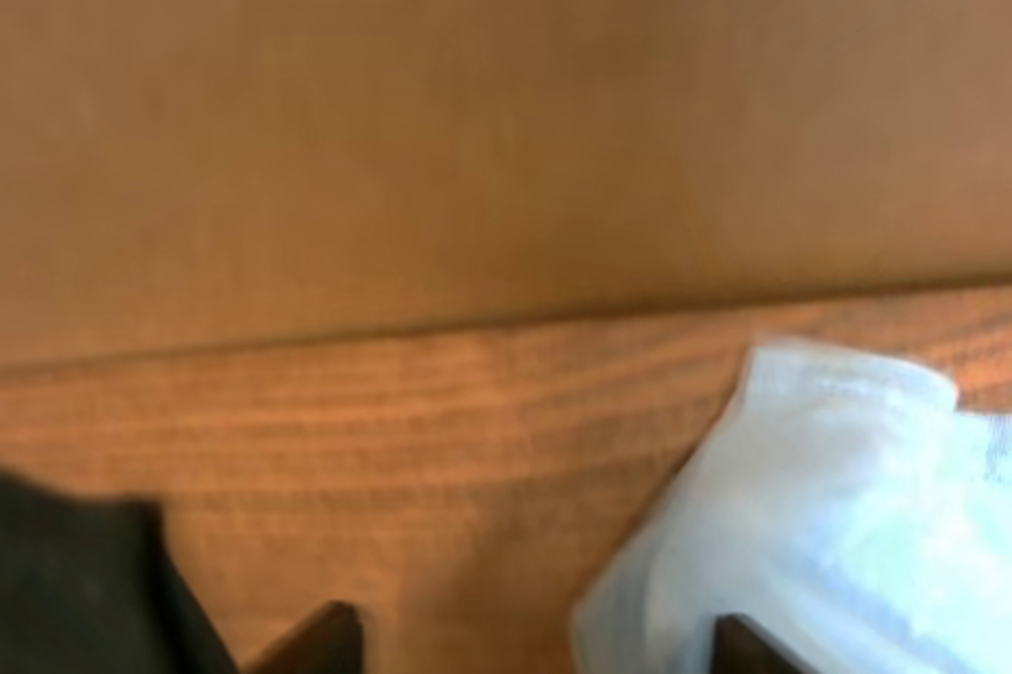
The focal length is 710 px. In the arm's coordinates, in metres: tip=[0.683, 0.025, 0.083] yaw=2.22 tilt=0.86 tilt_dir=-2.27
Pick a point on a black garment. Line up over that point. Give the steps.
Black garment: at (33, 649)
Where the gripper would land: (614, 654)
Gap right in the image ≈ -0.166 m
Gap up in the image ≈ -0.001 m
Image right, in the arm's axes = (cos(yaw), sin(yaw)) = (cos(2.22), sin(2.22)) = (-0.605, 0.797)
Image up, in the arm's axes = (-sin(yaw), cos(yaw)) = (-0.797, -0.605)
Move = gap right × image right + gap up × image up = -0.166 × (-0.605, 0.797) + (-0.001) × (-0.797, -0.605) = (0.101, -0.132) m
New position = tip + move = (0.683, 0.025) + (0.101, -0.132) = (0.784, -0.107) m
Length of the move = √(0.101² + (-0.132)²) = 0.166 m
Already lined up (within 0.02 m)? 0.166 ≥ 0.02, so no
